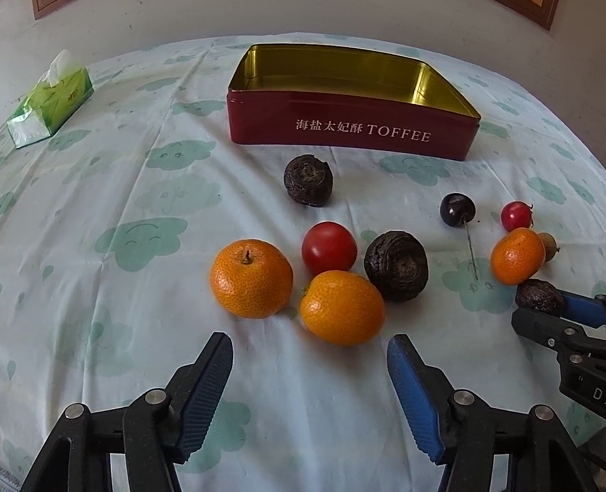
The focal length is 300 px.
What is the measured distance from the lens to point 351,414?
123mm

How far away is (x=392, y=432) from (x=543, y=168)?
14.94 inches

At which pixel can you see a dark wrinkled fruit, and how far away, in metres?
[396, 264], 0.153 metres

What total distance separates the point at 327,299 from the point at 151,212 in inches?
5.78

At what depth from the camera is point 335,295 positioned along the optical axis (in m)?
0.131

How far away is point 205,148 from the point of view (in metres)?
0.244

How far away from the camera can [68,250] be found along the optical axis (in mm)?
171

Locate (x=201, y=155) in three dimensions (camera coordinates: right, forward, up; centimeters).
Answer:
(-8.8, 23.8, 7.9)

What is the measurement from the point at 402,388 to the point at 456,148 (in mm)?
240

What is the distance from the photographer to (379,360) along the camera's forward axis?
141 millimetres

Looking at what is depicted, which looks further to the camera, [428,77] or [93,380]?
[428,77]

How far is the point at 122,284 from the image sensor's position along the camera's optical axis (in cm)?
15.9

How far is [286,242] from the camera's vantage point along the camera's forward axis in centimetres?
18.5

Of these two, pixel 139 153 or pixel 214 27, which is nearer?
pixel 139 153

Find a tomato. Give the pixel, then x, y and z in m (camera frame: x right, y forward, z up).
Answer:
(330, 247), at (0.014, 0.156, -0.001)

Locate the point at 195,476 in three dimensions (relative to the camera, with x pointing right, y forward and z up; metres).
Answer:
(-0.051, 0.100, -0.106)

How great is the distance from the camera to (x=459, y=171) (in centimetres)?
24.9

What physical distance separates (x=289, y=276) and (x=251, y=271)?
0.021 meters

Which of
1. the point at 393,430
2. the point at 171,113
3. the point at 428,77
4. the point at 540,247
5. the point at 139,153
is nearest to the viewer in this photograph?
the point at 393,430
